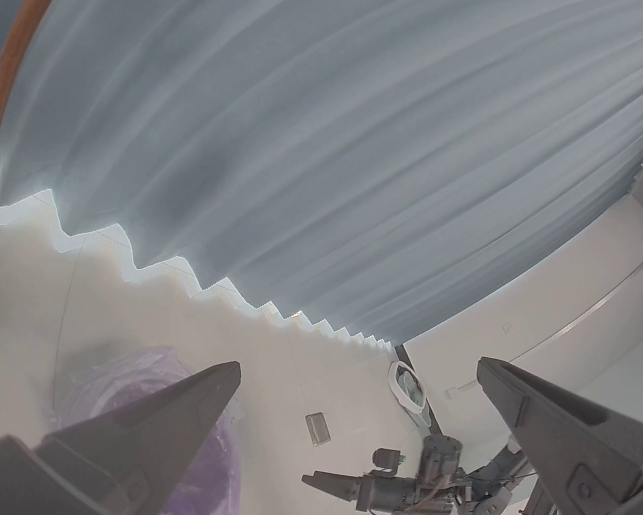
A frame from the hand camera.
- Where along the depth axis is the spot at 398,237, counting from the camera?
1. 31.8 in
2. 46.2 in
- 1. 31.8 in
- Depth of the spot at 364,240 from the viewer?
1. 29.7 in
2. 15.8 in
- 1. 29.7 in
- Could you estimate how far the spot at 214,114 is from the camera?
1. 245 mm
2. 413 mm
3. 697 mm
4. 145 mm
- 2. 413 mm
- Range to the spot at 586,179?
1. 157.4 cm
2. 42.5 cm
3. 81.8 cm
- 3. 81.8 cm
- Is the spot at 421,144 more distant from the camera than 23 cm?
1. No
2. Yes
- 2. Yes
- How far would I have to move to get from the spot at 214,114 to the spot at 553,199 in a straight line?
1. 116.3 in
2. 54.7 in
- 2. 54.7 in
